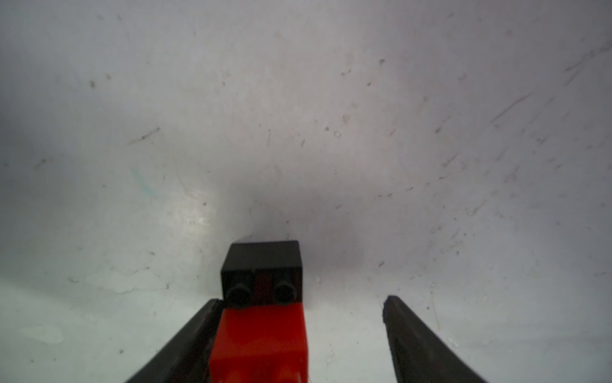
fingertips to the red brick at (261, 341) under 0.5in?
No.
